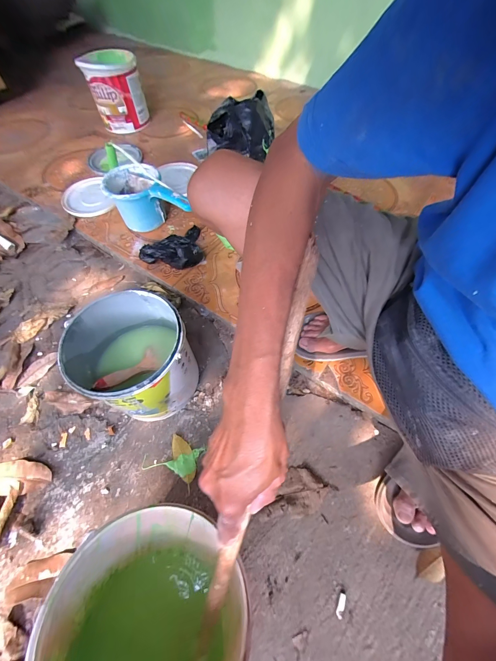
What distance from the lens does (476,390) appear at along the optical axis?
247mm

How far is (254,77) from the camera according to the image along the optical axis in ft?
4.44

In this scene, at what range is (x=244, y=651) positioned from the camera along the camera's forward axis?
0.24 m

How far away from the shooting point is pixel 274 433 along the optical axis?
0.22 metres

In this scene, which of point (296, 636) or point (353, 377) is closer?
point (296, 636)

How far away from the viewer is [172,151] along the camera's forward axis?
1035 mm

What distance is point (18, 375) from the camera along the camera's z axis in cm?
59.7

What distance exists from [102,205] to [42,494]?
2.523 ft

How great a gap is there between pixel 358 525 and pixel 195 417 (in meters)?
0.33

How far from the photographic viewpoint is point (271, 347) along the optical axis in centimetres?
22.1

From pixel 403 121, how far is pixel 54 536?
2.250 feet

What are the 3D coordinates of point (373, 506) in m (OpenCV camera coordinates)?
(0.207, 0.291, 0.460)

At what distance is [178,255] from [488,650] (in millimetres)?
735

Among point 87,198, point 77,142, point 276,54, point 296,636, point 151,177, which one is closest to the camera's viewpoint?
point 296,636

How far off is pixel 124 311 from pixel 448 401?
478 millimetres

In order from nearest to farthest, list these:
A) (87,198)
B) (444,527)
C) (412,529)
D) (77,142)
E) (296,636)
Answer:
(444,527) → (296,636) → (412,529) → (87,198) → (77,142)

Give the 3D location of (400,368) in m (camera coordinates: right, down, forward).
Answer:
(0.162, 0.041, 0.296)

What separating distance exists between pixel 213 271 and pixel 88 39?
2.32 meters

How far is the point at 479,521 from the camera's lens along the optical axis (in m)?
0.26

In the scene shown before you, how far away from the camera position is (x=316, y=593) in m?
0.41

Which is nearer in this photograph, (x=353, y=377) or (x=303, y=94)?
(x=353, y=377)

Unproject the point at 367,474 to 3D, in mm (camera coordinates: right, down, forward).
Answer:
(209, 252, 488)

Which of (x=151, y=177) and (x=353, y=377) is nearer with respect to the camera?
(x=353, y=377)
